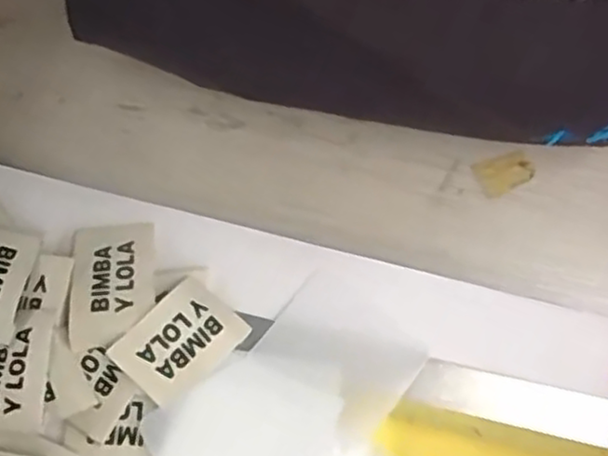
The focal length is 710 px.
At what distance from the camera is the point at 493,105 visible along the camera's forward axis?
27.5cm

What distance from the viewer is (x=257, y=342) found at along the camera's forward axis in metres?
0.28

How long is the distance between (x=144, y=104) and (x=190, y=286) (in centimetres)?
10.4

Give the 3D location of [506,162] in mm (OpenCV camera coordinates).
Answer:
(94, -30, 335)

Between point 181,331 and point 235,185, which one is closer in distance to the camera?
point 181,331

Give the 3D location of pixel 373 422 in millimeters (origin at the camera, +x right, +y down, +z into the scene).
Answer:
(27, 74, 272)

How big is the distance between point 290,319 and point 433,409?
6.6 cm

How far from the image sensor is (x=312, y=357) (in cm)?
28.4

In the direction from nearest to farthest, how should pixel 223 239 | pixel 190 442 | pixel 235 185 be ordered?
pixel 190 442, pixel 223 239, pixel 235 185

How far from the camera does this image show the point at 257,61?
0.28m

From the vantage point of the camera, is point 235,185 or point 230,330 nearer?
point 230,330

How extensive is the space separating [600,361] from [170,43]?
0.21 meters

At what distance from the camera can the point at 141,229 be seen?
0.981 ft

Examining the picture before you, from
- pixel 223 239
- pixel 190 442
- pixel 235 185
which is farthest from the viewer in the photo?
pixel 235 185

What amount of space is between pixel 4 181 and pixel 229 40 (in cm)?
12.3

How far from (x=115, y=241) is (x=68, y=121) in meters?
0.08

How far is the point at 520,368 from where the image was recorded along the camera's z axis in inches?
11.53

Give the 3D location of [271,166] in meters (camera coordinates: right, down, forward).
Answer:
(-0.016, -0.030, 0.337)

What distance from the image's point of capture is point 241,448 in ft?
0.88

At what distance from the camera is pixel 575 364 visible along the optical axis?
293mm

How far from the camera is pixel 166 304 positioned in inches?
10.94

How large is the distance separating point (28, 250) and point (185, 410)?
0.09m
